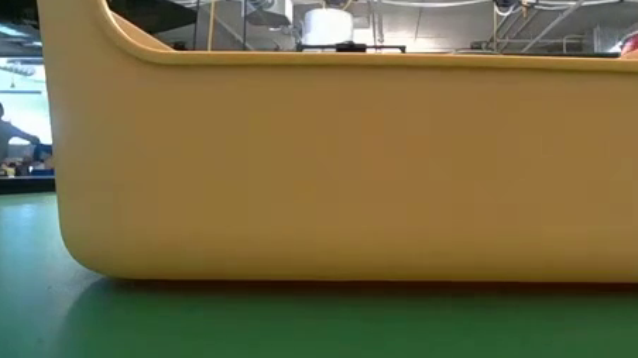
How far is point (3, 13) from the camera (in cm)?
41.5
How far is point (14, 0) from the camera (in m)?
0.411
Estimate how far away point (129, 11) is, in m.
0.455
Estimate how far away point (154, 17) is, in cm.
46.3
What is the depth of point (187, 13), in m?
0.484
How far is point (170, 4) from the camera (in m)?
0.474
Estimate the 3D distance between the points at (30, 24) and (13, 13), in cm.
1.7
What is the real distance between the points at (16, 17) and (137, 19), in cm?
10.0
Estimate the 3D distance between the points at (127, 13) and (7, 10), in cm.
9.5
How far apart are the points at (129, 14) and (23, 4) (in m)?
0.083
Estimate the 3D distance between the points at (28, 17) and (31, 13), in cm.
0.5
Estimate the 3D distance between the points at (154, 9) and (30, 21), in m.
0.105
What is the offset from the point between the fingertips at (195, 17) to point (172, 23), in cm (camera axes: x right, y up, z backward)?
-1.5, -1.0, 2.0
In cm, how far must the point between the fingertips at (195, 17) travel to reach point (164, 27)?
3.4
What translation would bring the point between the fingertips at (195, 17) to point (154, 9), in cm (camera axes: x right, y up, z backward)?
-3.0, 0.2, 2.8
